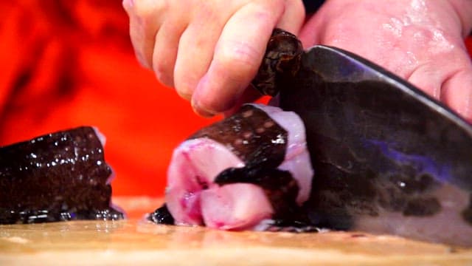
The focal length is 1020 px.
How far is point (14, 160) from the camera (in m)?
0.503
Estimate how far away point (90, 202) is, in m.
0.506
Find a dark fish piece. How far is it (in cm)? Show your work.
Location: (240, 171)
Endpoints: (166, 203), (304, 141)
Size in the image = sqrt((304 - 166)**2 + (203 - 141)**2) = 151 px
True size ~ 6.6 cm
Distance from the camera = focal length * true size / size in the image = 1020 * 6.6 / 151 = 44.6 cm
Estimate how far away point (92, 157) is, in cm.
51.4
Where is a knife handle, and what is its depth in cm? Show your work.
Location: (278, 61)
Endpoints: (262, 94), (292, 34)
Size in the image = sqrt((292 - 262)**2 + (94 - 34)**2) = 67 px
True size ~ 3.0 cm
Distance from the camera = focal length * true size / size in the image = 1020 * 3.0 / 67 = 45.7 cm
